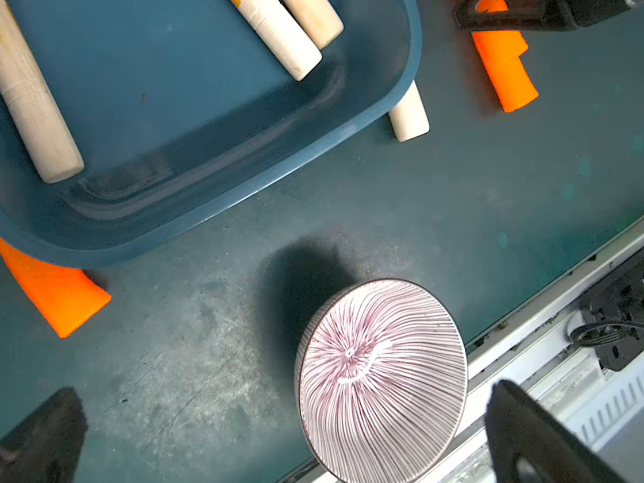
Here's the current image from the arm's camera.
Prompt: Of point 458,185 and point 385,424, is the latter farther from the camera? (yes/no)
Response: no

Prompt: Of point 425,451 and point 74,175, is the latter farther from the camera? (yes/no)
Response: no

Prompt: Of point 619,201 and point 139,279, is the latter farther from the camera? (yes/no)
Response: no

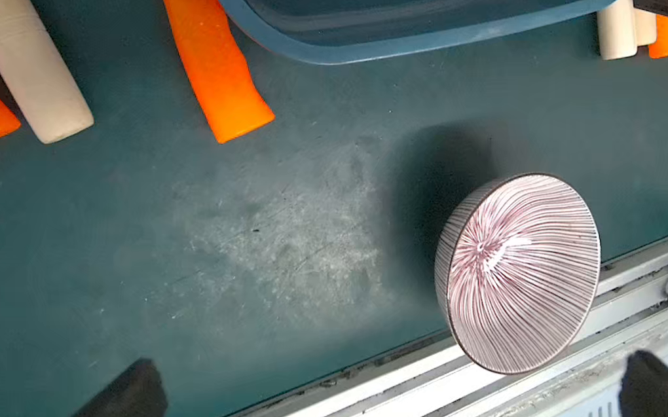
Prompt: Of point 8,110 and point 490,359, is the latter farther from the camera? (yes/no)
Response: yes

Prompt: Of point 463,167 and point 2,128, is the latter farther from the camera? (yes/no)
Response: no

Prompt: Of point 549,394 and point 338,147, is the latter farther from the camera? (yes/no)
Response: no

